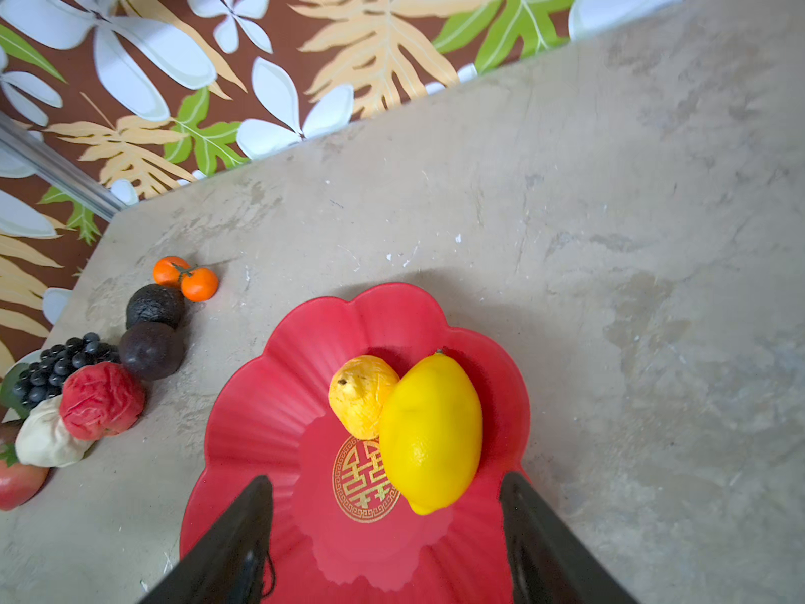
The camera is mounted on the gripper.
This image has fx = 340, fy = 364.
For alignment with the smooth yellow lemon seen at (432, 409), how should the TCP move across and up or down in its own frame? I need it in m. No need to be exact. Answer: The alignment correction needed for the smooth yellow lemon seen at (432, 409) in the tool frame is 0.03 metres right and 0.05 metres down.
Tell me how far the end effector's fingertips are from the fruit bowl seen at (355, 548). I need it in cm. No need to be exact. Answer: 18 centimetres.
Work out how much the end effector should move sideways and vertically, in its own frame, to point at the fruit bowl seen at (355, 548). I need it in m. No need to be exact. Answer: The in-plane displacement from the gripper axis to the fruit bowl seen at (355, 548) amounts to 0.02 metres left and 0.17 metres down.
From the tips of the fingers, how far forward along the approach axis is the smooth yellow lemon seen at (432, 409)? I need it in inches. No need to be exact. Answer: 3 inches or so.
